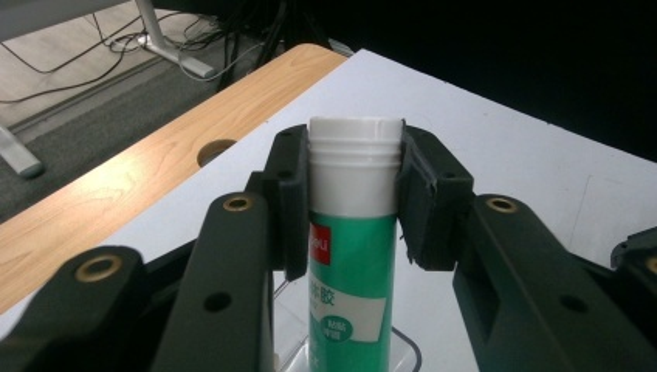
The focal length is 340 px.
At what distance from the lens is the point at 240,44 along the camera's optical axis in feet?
5.41

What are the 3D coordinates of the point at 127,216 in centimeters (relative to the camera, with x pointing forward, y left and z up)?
(29.0, 17.3, -2.7)

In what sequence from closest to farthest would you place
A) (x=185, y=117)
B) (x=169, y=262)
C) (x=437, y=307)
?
(x=169, y=262), (x=437, y=307), (x=185, y=117)

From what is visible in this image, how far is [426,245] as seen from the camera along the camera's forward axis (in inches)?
3.40

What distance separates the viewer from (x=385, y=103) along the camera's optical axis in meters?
0.38

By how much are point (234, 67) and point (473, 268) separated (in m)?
1.61

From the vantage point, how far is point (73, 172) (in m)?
1.08

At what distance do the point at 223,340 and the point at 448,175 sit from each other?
62mm

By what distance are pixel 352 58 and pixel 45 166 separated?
1.16 metres

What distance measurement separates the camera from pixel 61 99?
1307 millimetres

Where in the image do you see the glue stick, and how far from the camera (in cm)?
(354, 233), 10.0 cm

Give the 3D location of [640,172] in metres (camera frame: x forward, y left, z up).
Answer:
(0.334, -0.315, 0.013)

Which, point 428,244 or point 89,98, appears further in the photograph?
point 89,98

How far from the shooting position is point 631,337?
0.05 m

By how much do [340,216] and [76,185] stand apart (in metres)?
0.32

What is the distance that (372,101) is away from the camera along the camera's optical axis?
0.38 metres

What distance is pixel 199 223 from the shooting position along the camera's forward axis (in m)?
0.27

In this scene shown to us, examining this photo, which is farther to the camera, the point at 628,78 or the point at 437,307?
the point at 628,78
